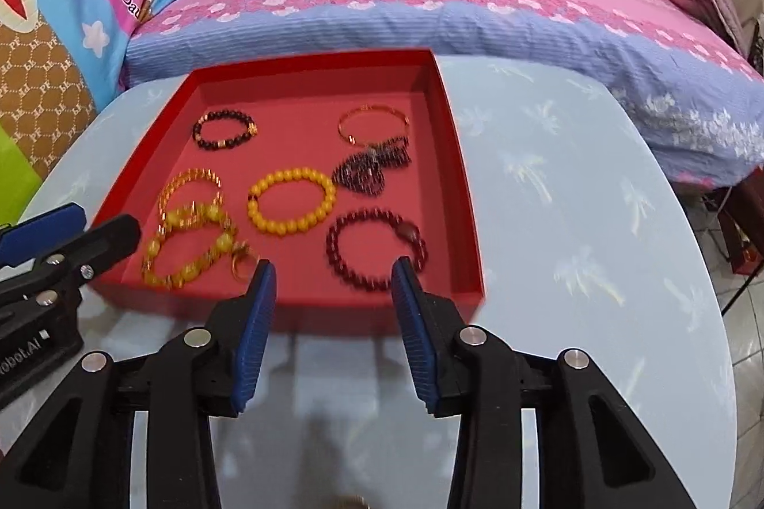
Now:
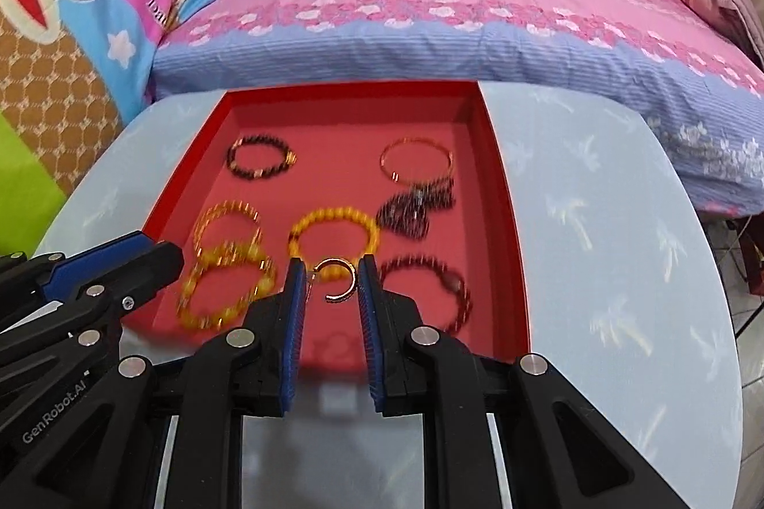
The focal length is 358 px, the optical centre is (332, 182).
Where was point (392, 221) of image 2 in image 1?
[348, 179]
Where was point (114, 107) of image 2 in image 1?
[88, 93]
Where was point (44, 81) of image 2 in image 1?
[21, 68]
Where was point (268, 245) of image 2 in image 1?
[229, 207]
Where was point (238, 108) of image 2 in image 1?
[204, 86]
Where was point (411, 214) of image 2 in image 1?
[366, 172]
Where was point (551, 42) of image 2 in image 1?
[511, 18]
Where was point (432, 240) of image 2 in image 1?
[387, 195]
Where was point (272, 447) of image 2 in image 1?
hidden
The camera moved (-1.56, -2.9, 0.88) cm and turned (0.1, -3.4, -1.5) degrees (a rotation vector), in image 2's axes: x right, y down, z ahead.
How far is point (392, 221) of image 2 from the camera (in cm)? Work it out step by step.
Same point in image 1: (348, 179)
Lens distortion: small
Corrected for the turn = (348, 179) rotated by (-0.1, 3.4, 1.5) degrees = (369, 180)
Parallax in y = 180 - 221 = -41 px
Pixels from centre = 180 - 182 = -2 px
Depth = (focal length · move down - pixels from centre · move ahead) / parallax = (358 · (-2.9) - (-2) · 0.88) / (-41) = (-1038.2 - (-1.76)) / (-41) = -1036.44 / (-41) = 25.3 cm
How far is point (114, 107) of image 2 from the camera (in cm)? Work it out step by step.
Same point in image 1: (88, 93)
Lens distortion: too large to triangulate
Estimated depth ≈ 41.9 cm
